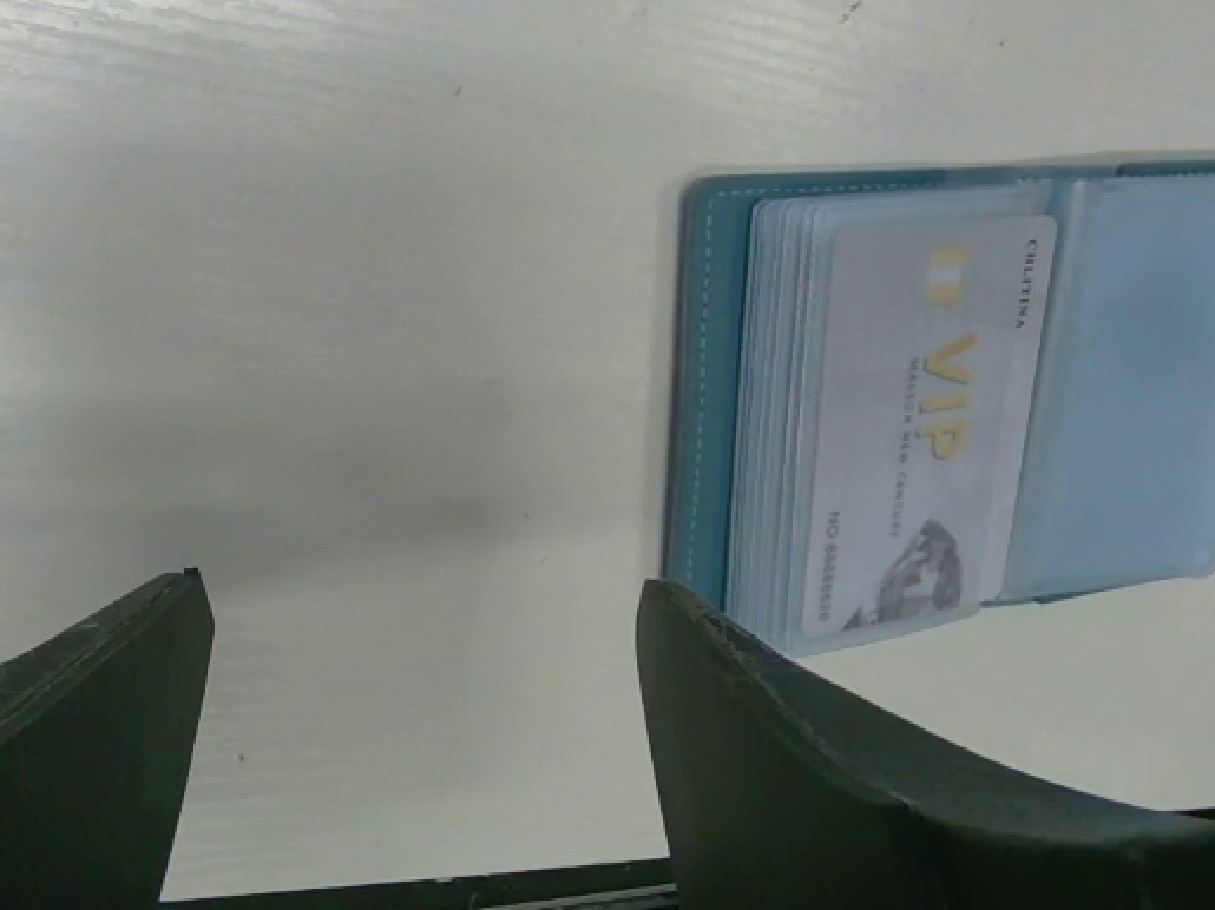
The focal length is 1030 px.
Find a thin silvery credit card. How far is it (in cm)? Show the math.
Pixel: (940, 281)
Edge pixels: (894, 631), (946, 220)
Span in pixels = √((946 - 894)² + (631 - 220)²) = 414 px
True span ≈ 8.8 cm
Distance = focal length · true span / span in pixels = 1030 · 8.8 / 414 = 21.9 cm
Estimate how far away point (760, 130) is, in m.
0.195
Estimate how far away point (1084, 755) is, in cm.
28.2
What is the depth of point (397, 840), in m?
0.226
